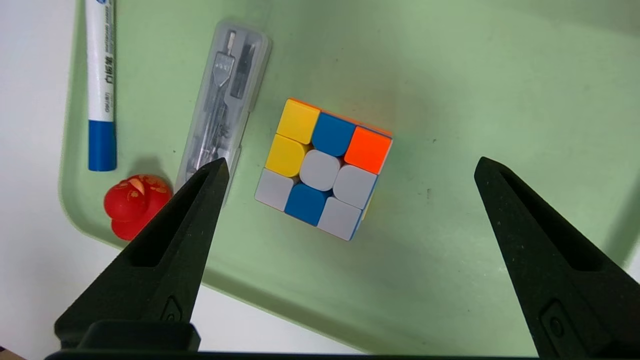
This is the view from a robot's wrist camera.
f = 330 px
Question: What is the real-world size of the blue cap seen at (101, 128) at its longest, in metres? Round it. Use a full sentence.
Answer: Physically, the blue cap seen at (101, 128) is about 0.04 m in length.

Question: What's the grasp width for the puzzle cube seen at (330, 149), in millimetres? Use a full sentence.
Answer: The true width of the puzzle cube seen at (330, 149) is 58 mm.

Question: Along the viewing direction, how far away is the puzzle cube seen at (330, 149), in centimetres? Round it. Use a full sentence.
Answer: The puzzle cube seen at (330, 149) is at a depth of 16 cm.

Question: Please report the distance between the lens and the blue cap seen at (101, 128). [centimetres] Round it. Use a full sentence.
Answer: The blue cap seen at (101, 128) is at a depth of 24 cm.

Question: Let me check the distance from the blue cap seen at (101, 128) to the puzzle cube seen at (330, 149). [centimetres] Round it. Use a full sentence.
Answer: From the blue cap seen at (101, 128) to the puzzle cube seen at (330, 149) it is 19 cm.

